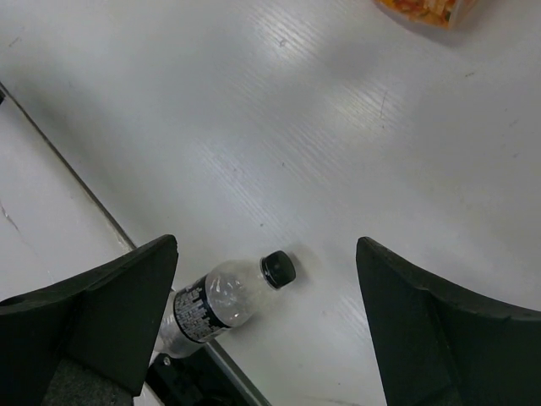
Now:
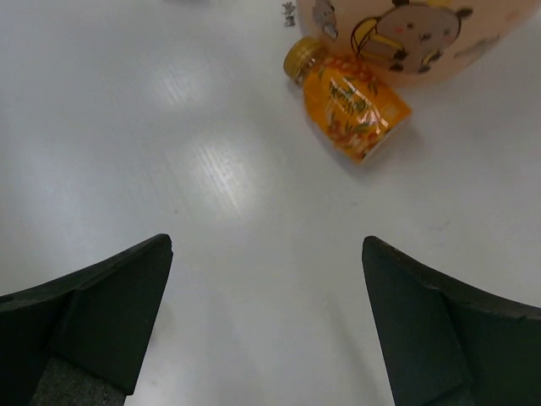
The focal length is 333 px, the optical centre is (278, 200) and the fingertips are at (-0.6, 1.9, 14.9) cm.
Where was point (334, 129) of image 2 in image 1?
[401, 1]
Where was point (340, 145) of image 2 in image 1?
[415, 15]
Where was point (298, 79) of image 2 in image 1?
out of view
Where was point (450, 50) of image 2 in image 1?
out of view
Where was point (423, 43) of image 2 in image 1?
out of view
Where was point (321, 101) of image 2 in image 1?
out of view
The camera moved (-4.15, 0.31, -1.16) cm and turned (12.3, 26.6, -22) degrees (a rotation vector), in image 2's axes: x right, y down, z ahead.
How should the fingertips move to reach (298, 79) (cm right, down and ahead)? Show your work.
Match in image 1: out of view, so can't triangulate
Depth ≈ 30.0 cm
Right of the camera = (x - centre x) × depth / focal length = (298 - 278) × 30.0 / 333 = 1.8 cm
Down from the camera = (y - centre y) × depth / focal length = (79 - 200) × 30.0 / 333 = -10.9 cm
Offset = (right, down, depth) - fingertips = (1.8, -10.9, 30.0) - (-0.6, 1.9, 14.9) = (2.4, -12.8, 15.1) cm
Is that point where the fingertips would close? no
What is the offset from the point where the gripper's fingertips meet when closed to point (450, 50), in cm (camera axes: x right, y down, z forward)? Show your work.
Match in image 1: out of view, so can't triangulate
Depth ≈ 24.9 cm
Right of the camera ≈ 13.1 cm
Down from the camera ≈ -11.4 cm
Offset = (right, down, depth) - fingertips = (13.1, -11.4, 24.9) - (-0.6, 1.9, 14.9) = (13.7, -13.3, 10.0) cm
Is that point where the fingertips would close? no
